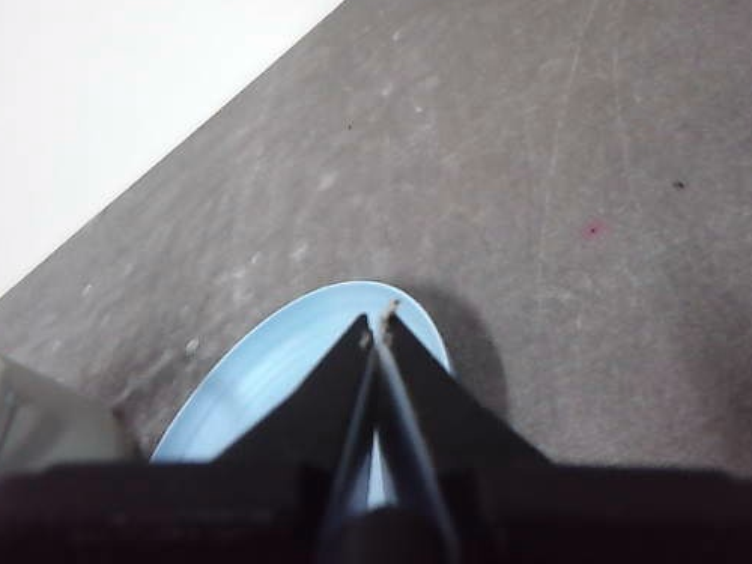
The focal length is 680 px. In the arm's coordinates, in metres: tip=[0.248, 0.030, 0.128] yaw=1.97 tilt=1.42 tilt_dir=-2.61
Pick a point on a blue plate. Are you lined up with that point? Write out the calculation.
Blue plate: at (280, 352)
Spot straight below the gripper: below the picture
Offset right in the picture ≈ -0.145 m
Offset up in the picture ≈ 0.161 m
Picture right, in the arm's axes = (cos(yaw), sin(yaw)) = (cos(1.97), sin(1.97)) = (-0.389, 0.921)
Picture up, in the arm's axes = (-sin(yaw), cos(yaw)) = (-0.921, -0.389)
Move = offset right × picture right + offset up × picture up = -0.145 × (-0.389, 0.921) + 0.161 × (-0.921, -0.389) = (-0.092, -0.196) m
Target = tip + move = (0.248, 0.030) + (-0.092, -0.196) = (0.156, -0.166) m
Length of the move = √((-0.092)² + (-0.196)²) = 0.217 m
Lined up (within 0.02 m)? 0.217 ≥ 0.02, so no
